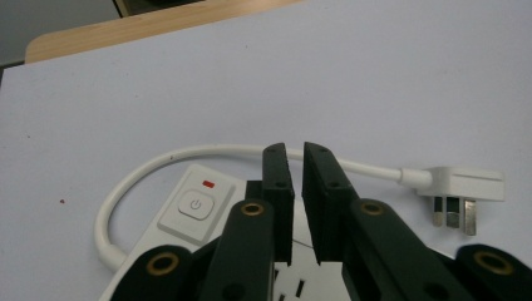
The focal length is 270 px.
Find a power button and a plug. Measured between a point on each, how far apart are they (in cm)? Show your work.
Power button: at (196, 203), depth ~ 14.7 cm
Plug: at (458, 186), depth ~ 14.8 cm
Difference across the image ~ 14.4 cm
Depth difference = 14.8 - 14.7 = 0.1 cm
Straight-line distance = sqrt(difference across the image**2 + depth difference**2) = sqrt(14.4**2 + 0.1**2) = 14.4 cm
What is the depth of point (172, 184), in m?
0.185
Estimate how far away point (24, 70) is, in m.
0.255
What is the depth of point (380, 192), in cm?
18.2
